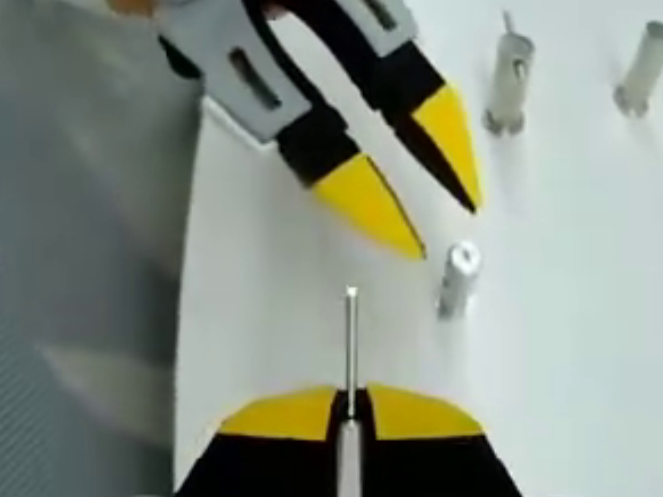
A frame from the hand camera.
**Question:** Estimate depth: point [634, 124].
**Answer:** Its depth is about 25.8 cm.

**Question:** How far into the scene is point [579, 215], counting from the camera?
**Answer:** I'd estimate 24.2 cm.

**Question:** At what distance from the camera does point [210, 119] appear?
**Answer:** It's 31.3 cm away.

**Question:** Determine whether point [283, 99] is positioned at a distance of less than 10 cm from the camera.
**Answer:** no

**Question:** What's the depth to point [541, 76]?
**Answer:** Close to 28.5 cm.

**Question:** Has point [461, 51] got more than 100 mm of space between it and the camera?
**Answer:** yes

